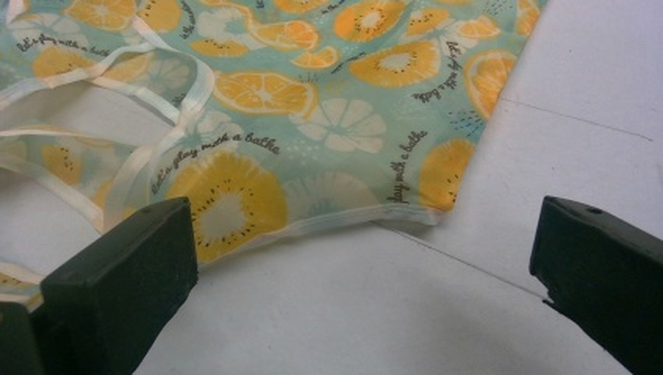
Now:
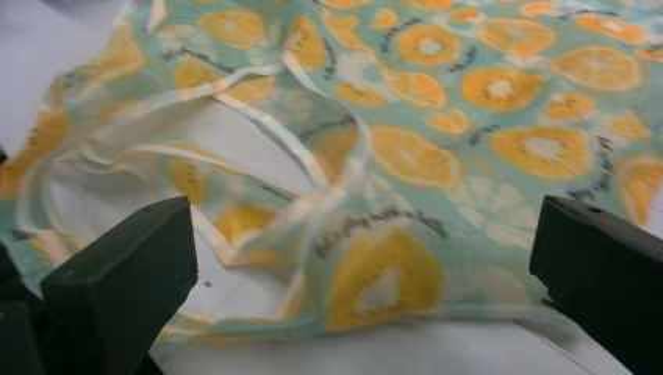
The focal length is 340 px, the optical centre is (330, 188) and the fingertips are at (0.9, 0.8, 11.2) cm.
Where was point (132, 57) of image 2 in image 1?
out of view
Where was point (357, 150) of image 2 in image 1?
[194, 91]
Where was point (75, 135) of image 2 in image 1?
out of view
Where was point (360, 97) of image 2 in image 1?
[221, 50]
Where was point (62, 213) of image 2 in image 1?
out of view
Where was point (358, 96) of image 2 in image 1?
[219, 49]
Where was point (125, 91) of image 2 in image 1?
out of view
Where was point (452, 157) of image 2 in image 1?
[310, 87]
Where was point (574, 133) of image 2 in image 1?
[426, 43]
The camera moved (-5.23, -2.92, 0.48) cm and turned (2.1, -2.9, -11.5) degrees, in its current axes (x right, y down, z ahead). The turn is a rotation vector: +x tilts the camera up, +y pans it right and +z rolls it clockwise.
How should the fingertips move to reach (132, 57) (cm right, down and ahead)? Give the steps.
In image 1: out of view, so can't triangulate
Estimated depth: about 18.8 cm
Right of the camera = (x - centre x) * depth / focal length = (132 - 330) * 18.8 / 340 = -10.9 cm
Down from the camera = (y - centre y) * depth / focal length = (57 - 188) * 18.8 / 340 = -7.2 cm
Offset = (right, down, depth) - fingertips = (-10.9, -7.2, 18.8) - (0.9, 0.8, 11.2) = (-11.8, -8.0, 7.6) cm
Between the fingers? no
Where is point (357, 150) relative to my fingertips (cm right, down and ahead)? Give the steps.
In image 1: (194, 91)
Lens distortion: small
Corrected for the turn = (194, 91) rotated by (-2.1, 2.9, 11.5) degrees = (235, 83)
Disparity in x = 235 - 357 = -122 px
Pixels from centre = 235 - 330 = -95 px
Depth = (focal length * move right - pixels from centre * move ahead) / disparity = (340 * (-5.23) - (-95) * 0.48) / (-122) = (-1778.2 - (-45.6)) / (-122) = -1732.6 / (-122) = 14.2 cm
Right of the camera = (x - centre x) * depth / focal length = (357 - 330) * 14.2 / 340 = 1.1 cm
Down from the camera = (y - centre y) * depth / focal length = (150 - 188) * 14.2 / 340 = -1.6 cm
Offset = (right, down, depth) - fingertips = (1.1, -1.6, 14.2) - (0.9, 0.8, 11.2) = (0.2, -2.4, 3.0) cm
Between the fingers? no
